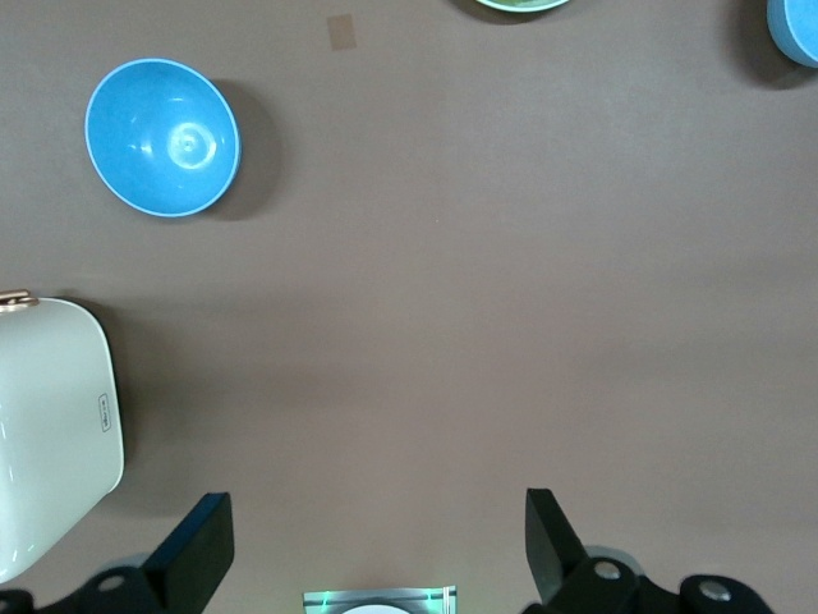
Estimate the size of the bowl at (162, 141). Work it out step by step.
True size ≈ 13.5 cm
Edge pixels: (110, 188), (213, 85)
Size in pixels = √((213 − 110)² + (188 − 85)²) = 146 px
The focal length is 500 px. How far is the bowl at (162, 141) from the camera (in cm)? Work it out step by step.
Depth = focal length × true size ÷ size in pixels = 500 × 13.5 ÷ 146 = 46.2 cm
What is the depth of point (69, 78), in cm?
47.3
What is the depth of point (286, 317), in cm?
53.4
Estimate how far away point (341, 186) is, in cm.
50.3
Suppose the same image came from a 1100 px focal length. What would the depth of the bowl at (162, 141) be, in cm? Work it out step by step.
Depth = focal length × true size ÷ size in pixels = 1100 × 13.5 ÷ 146 = 101.7 cm
